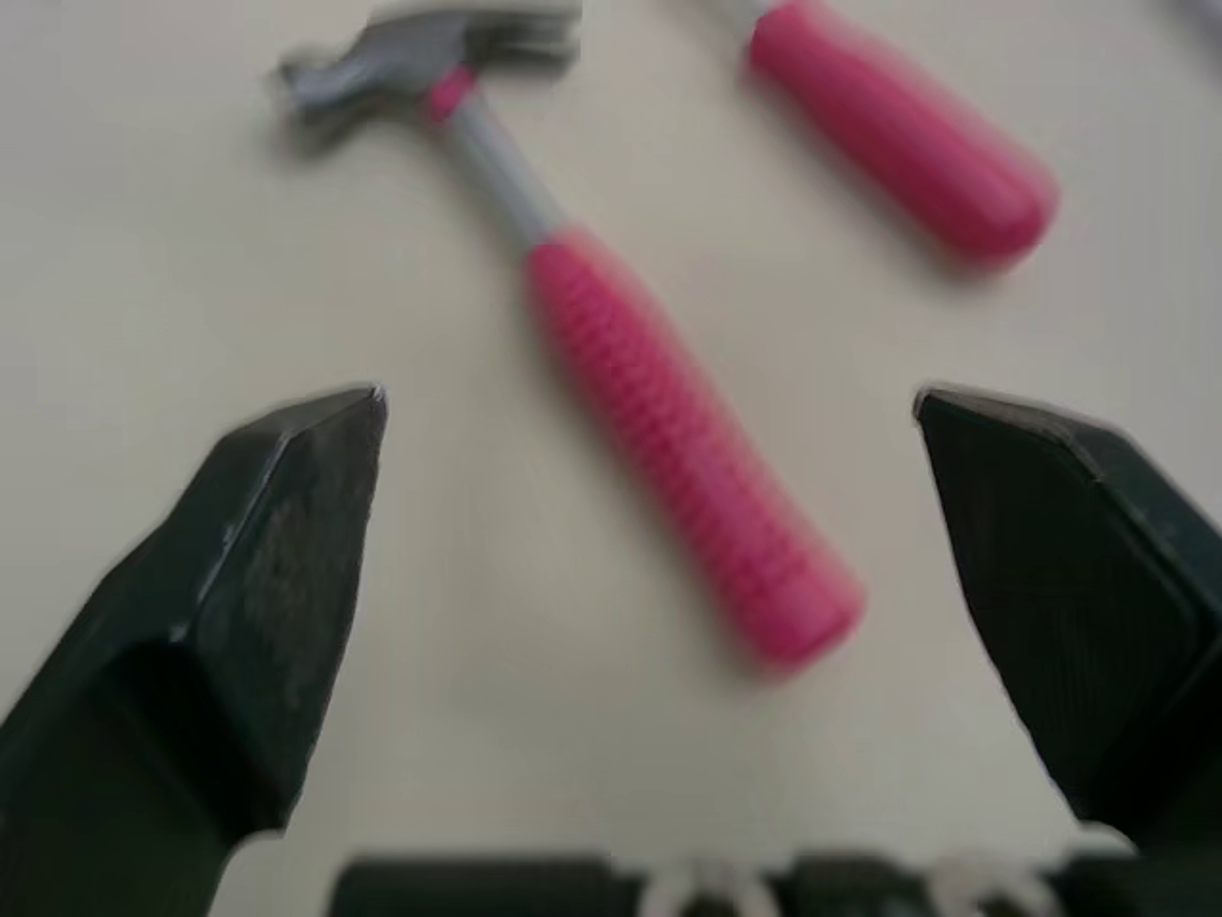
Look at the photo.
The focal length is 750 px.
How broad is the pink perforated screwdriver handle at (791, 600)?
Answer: 2.1cm
